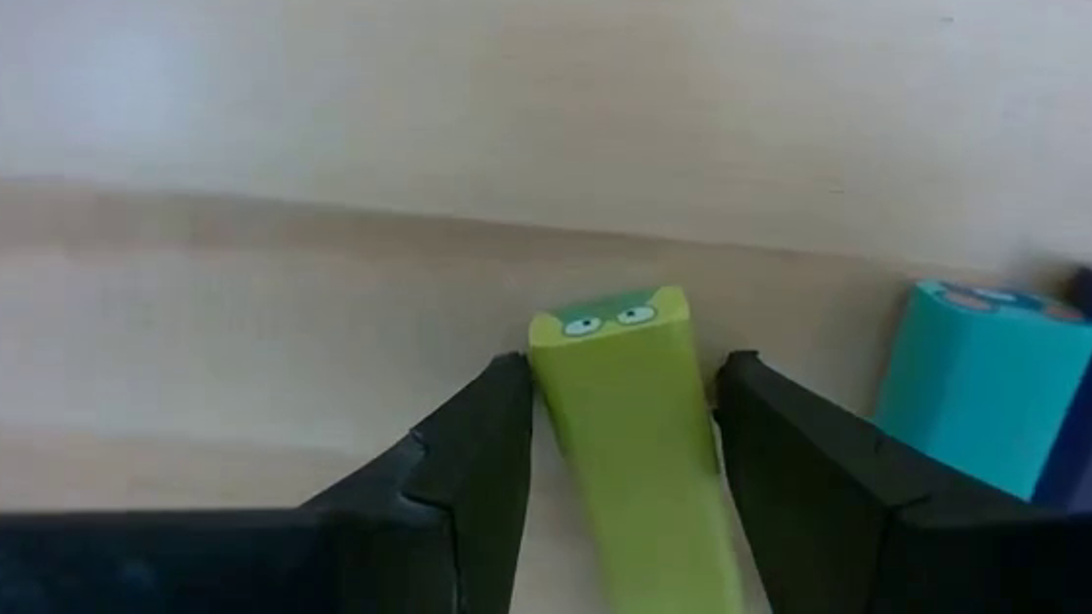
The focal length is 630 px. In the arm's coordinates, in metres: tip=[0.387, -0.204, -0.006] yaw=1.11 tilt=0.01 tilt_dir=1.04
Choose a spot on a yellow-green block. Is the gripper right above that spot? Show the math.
Yellow-green block: pixel (613, 359)
Going straight down, the gripper lands at: (627, 379)
Error right in the picture ≈ -0.003 m
Error up in the picture ≈ 0.010 m
Picture right, in the arm's axes = (cos(yaw), sin(yaw)) = (cos(1.11), sin(1.11)) = (0.445, 0.896)
Picture up, in the arm's axes = (-sin(yaw), cos(yaw)) = (-0.896, 0.445)
Move = error right × picture right + error up × picture up = -0.003 × (0.445, 0.896) + 0.010 × (-0.896, 0.445) = (-0.010, 0.002) m
New position = tip + move = (0.387, -0.204) + (-0.010, 0.002) = (0.377, -0.202) m
Length of the move = √((-0.010)² + 0.002²) = 0.010 m
Lined up (within 0.02 m)? 0.010 < 0.02, so yes
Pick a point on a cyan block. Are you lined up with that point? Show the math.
Cyan block: pixel (995, 347)
Going straight down, the gripper lands at: (627, 379)
Error right in the picture ≈ 0.053 m
Error up in the picture ≈ 0.013 m
Picture right, in the arm's axes = (cos(yaw), sin(yaw)) = (cos(1.11), sin(1.11)) = (0.445, 0.896)
Picture up, in the arm's axes = (-sin(yaw), cos(yaw)) = (-0.896, 0.445)
Move = error right × picture right + error up × picture up = 0.053 × (0.445, 0.896) + 0.013 × (-0.896, 0.445) = (0.012, 0.053) m
New position = tip + move = (0.387, -0.204) + (0.012, 0.053) = (0.399, -0.151) m
Length of the move = √(0.012² + 0.053²) = 0.054 m
Lined up (within 0.02 m)? 0.054 ≥ 0.02, so no
